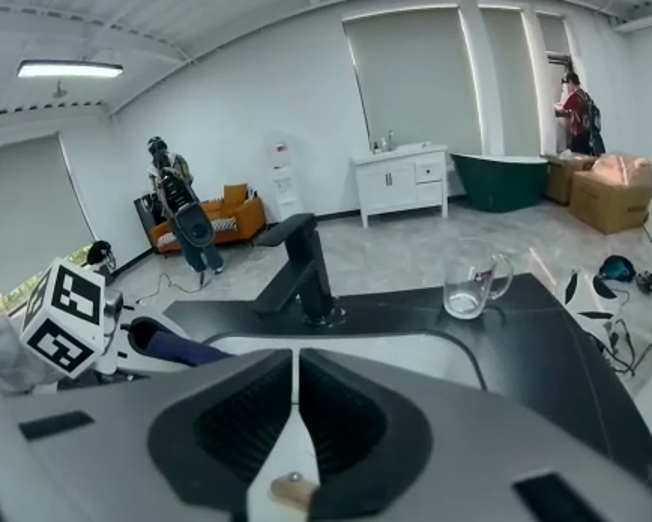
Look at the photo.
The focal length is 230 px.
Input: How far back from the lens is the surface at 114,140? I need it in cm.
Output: approx. 258 centimeters
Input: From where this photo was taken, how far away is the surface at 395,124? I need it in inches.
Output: approx. 97 inches
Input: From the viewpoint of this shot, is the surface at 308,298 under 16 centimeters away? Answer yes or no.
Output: no
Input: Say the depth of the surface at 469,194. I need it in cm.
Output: approx. 242 centimeters
